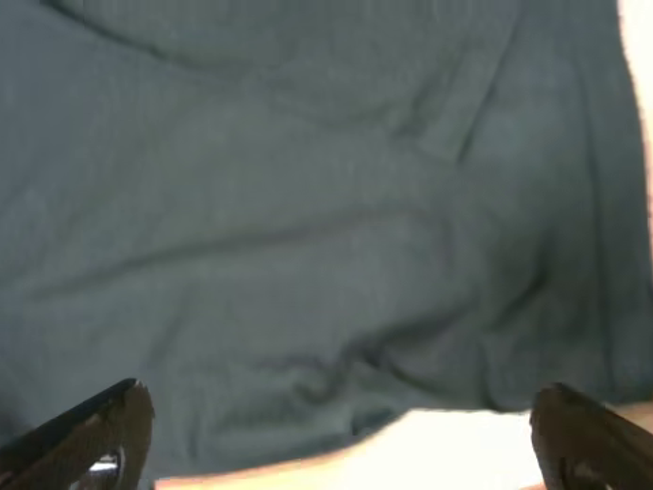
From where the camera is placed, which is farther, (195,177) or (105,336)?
(105,336)

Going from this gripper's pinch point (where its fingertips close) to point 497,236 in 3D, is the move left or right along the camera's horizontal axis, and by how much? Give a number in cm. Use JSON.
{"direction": "right", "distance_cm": 8.9}

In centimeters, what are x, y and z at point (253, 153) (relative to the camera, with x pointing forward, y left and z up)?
(27.3, 4.5, 5.7)

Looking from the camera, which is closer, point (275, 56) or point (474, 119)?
point (474, 119)

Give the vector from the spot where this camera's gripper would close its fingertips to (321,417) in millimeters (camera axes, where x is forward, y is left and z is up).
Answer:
(205, 6, -82)

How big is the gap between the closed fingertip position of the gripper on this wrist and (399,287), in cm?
17.0

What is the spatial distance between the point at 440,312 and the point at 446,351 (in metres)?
0.025

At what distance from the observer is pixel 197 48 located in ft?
0.889

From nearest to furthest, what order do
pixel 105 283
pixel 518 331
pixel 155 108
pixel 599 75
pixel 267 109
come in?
pixel 599 75 < pixel 518 331 < pixel 267 109 < pixel 155 108 < pixel 105 283

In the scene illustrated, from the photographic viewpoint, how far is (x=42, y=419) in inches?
16.09

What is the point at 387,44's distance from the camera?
232 millimetres

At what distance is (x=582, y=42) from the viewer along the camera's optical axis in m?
0.201

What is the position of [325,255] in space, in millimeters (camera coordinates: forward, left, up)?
(272, 0, -6)

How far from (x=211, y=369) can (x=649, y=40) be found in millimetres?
322

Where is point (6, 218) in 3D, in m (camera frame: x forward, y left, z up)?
(0.363, 0.260, 0.021)

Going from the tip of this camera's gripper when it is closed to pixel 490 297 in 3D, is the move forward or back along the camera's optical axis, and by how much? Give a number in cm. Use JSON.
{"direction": "forward", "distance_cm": 14.8}

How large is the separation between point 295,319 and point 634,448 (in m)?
0.237

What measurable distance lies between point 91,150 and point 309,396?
0.231 m

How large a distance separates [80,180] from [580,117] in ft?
1.067

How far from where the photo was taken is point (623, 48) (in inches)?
7.72

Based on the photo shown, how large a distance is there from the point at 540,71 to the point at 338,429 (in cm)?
24.6

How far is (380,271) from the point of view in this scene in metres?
0.262

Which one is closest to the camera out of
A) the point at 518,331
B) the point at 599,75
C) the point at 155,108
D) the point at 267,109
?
the point at 599,75

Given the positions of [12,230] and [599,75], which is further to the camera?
[12,230]

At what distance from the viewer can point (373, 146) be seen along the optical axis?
247 mm

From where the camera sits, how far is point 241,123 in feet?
0.892

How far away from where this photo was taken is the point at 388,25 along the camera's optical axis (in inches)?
9.06
